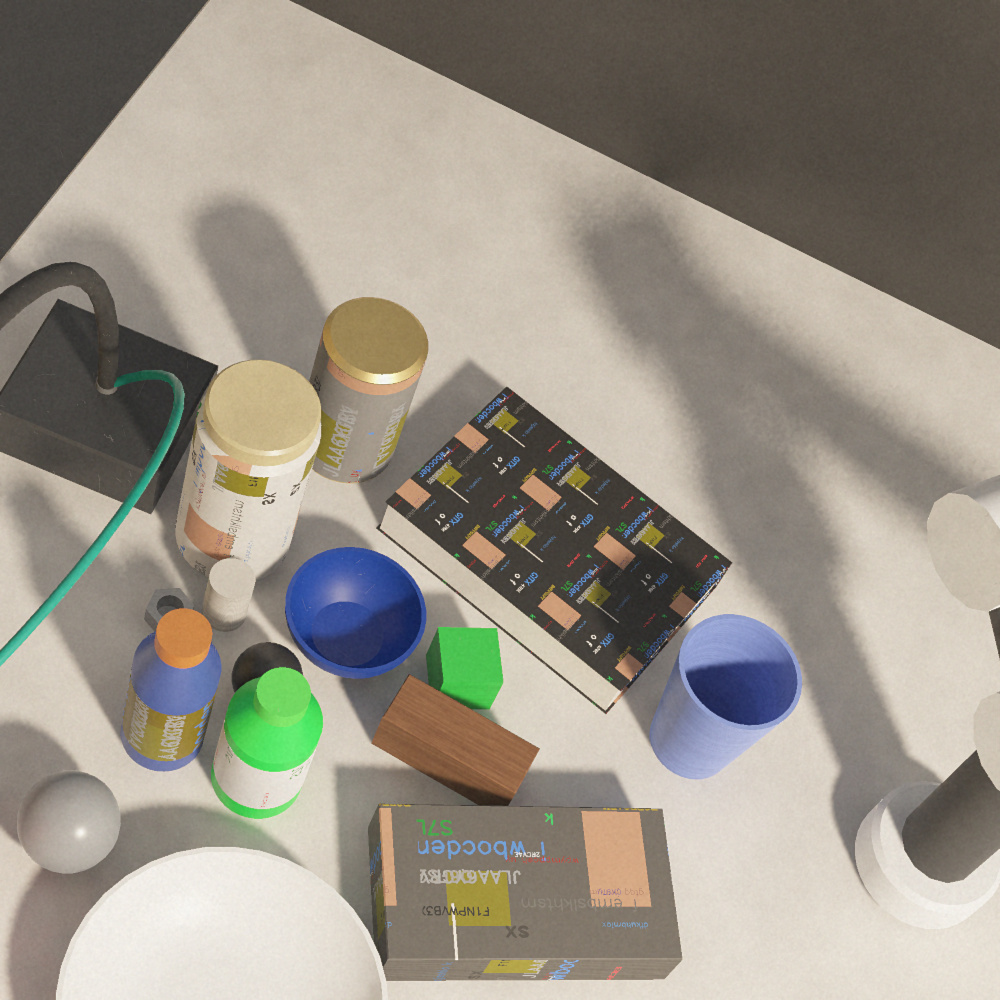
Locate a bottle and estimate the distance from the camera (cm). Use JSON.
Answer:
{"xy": [171, 692], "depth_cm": 109.1}

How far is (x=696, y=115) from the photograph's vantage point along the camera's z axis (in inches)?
57.14

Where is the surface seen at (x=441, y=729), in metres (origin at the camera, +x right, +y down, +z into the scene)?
(-0.035, 0.136, 1.184)

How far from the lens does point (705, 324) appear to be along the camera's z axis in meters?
1.451

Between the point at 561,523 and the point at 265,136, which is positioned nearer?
the point at 561,523

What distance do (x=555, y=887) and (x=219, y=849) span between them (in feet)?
0.637

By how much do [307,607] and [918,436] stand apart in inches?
18.99

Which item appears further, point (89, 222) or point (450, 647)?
point (89, 222)

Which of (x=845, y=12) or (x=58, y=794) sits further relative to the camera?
(x=845, y=12)

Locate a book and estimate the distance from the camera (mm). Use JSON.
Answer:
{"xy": [553, 547], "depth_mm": 1276}

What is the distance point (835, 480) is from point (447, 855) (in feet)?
1.414

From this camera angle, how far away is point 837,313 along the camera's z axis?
148.7 centimetres

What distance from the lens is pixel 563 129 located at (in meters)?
1.513

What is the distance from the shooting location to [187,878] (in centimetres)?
111.2

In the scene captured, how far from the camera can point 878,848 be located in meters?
1.216

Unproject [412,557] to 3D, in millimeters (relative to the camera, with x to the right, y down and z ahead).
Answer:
(-57, 37, 1286)

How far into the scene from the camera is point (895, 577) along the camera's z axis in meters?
1.370

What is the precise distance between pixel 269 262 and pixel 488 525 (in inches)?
10.37

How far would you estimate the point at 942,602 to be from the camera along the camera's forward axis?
4.488 ft
